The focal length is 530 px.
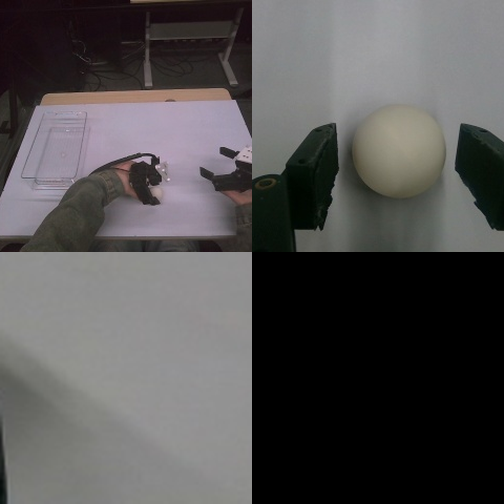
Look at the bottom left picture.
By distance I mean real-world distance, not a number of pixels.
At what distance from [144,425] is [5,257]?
0.234 m

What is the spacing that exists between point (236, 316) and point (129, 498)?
5.60 inches

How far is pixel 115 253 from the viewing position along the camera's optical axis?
40.6cm

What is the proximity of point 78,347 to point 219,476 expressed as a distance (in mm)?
127

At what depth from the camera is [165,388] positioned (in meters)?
0.265

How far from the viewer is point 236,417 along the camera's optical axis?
24.0cm

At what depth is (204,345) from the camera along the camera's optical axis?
29.1 centimetres

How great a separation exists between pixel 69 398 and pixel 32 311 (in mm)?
99

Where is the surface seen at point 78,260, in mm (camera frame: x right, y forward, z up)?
(-34, 404, 88)

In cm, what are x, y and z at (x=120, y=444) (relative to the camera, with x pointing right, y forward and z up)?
(-0.2, 23.9, -3.0)

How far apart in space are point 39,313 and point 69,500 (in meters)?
0.160

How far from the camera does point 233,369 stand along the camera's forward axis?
0.269 meters

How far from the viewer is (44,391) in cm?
28.0

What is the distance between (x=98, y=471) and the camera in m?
0.228

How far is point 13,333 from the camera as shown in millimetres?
331

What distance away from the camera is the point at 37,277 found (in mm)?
391

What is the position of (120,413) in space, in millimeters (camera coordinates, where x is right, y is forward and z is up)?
(-2, 256, -17)

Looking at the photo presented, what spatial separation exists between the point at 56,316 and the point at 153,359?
0.273 feet
